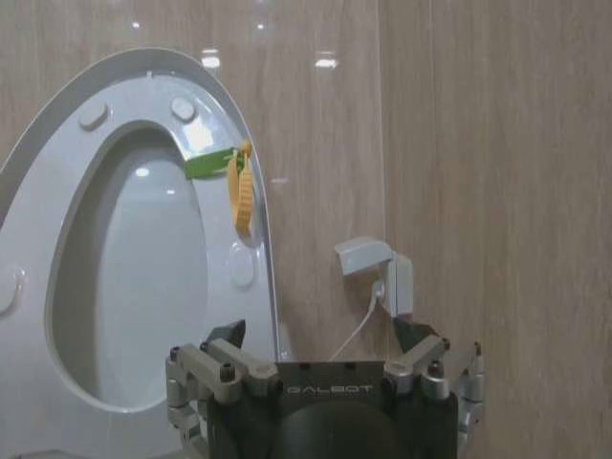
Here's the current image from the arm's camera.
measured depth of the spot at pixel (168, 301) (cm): 46.9
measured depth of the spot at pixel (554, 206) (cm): 33.1
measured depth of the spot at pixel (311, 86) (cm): 79.0
